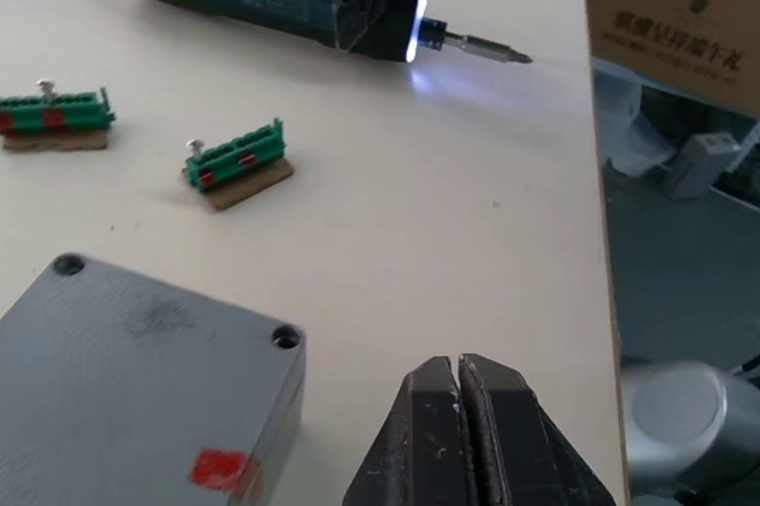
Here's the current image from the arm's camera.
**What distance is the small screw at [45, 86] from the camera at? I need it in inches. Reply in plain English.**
The z-distance from the camera to the small screw at [45, 86] is 9.0 inches.

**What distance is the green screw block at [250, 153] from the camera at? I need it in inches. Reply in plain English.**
The z-distance from the camera to the green screw block at [250, 153] is 9.6 inches.

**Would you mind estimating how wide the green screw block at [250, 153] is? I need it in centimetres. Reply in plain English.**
The real-world width of the green screw block at [250, 153] is close to 1.4 centimetres.

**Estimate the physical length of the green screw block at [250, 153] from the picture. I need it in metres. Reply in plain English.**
Measured end to end, the green screw block at [250, 153] is approximately 0.046 metres.

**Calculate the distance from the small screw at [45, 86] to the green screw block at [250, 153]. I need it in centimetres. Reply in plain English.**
The segment joining the small screw at [45, 86] and the green screw block at [250, 153] has a length of 8.6 centimetres.

